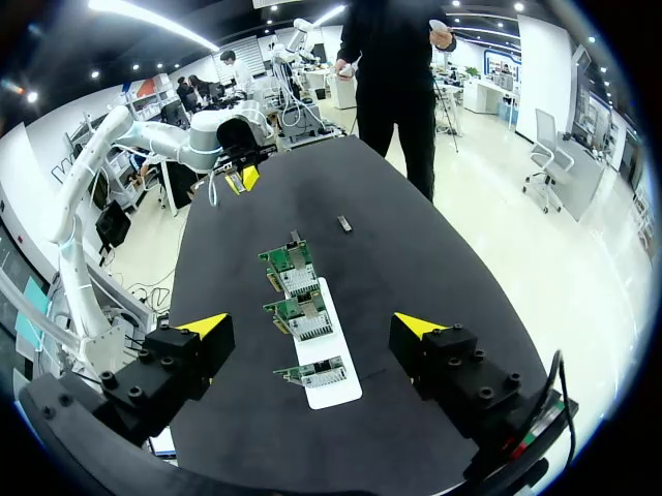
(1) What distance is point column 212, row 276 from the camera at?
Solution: about 0.464 m
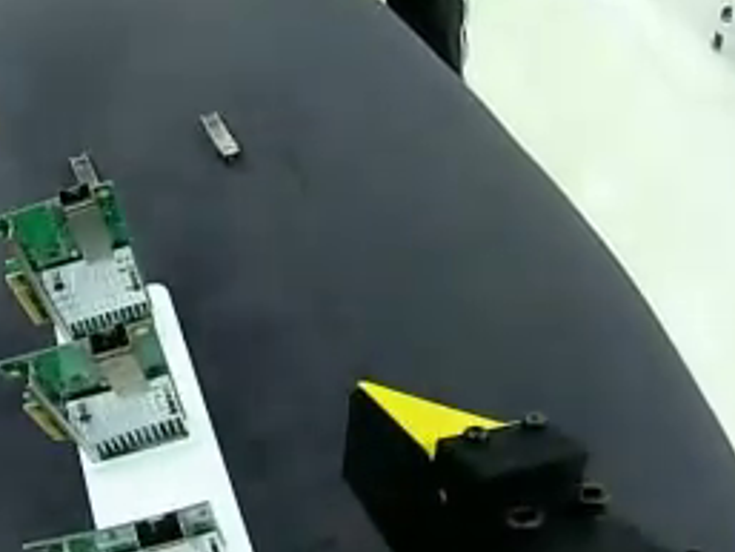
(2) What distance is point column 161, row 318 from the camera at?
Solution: about 0.373 m
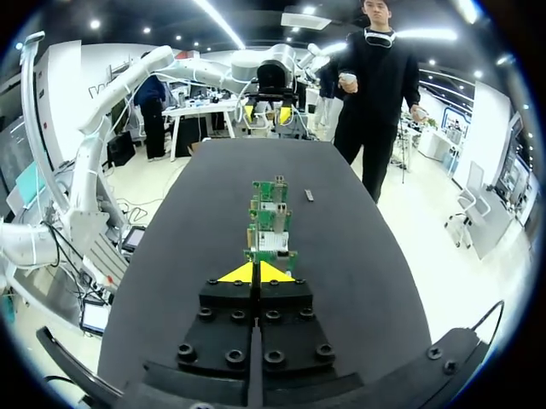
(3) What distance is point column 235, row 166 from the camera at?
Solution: about 0.667 m
